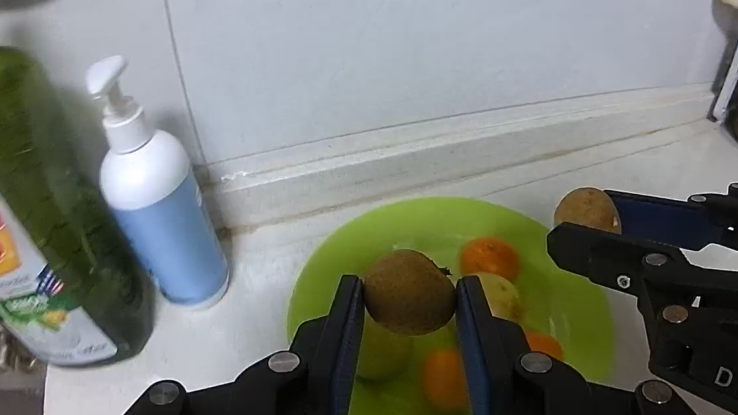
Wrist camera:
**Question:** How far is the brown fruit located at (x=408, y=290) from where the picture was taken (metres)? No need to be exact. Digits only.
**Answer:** 0.11

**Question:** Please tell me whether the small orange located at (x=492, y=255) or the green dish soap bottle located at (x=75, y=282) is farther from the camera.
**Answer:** small orange

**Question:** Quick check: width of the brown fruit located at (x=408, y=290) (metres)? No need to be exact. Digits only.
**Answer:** 0.03

